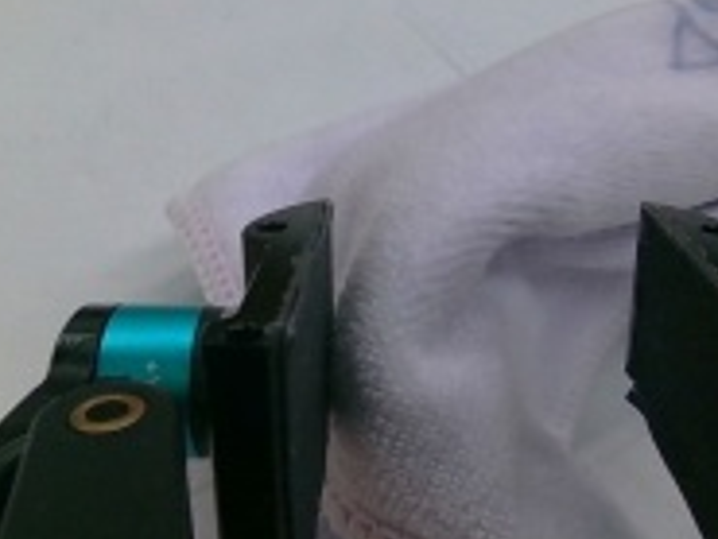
Seen from the camera, the spot at (91, 106) lies at a depth of 7.8 inches.
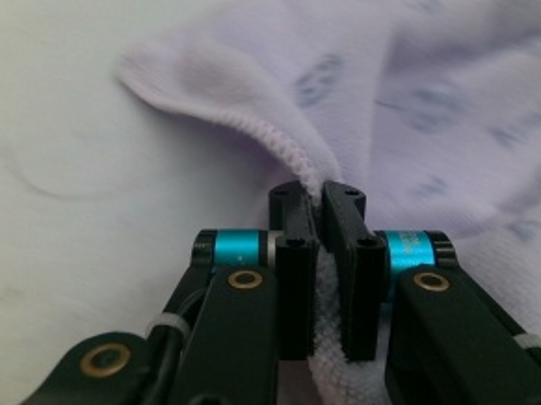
Seen from the camera, the spot at (79, 93) lies at a depth of 5.8 inches.
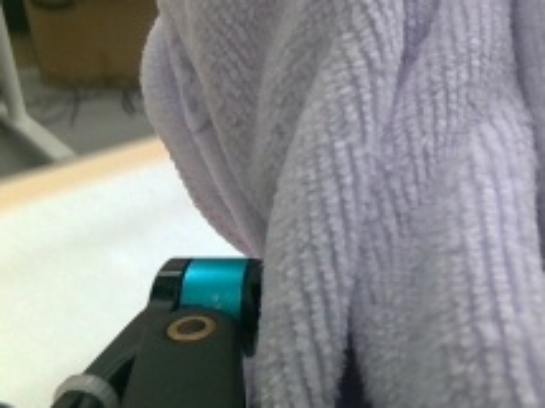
Seen from the camera, the spot at (72, 92) lies at a depth of 89.6 inches.
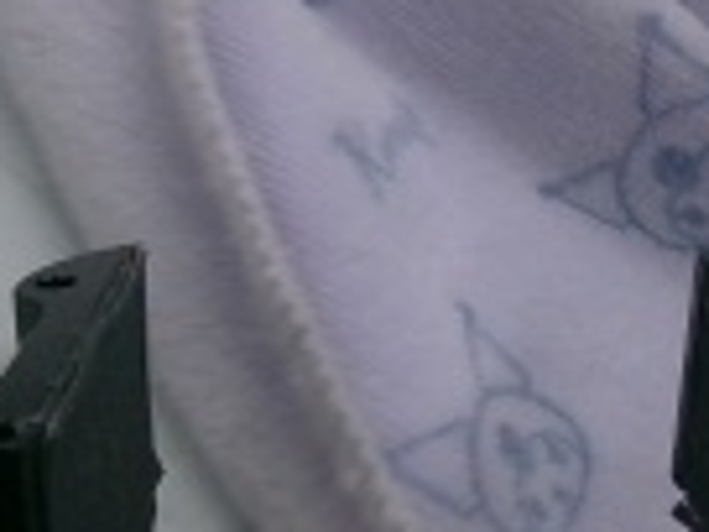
Seen from the camera, the spot at (654, 513) lies at a depth of 4.4 inches.
